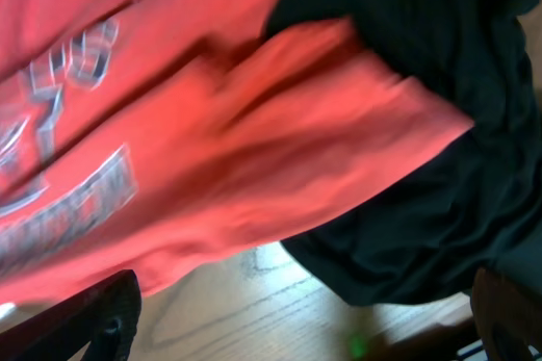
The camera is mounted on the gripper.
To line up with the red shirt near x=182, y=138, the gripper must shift left.
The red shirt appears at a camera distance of 27.6 cm.
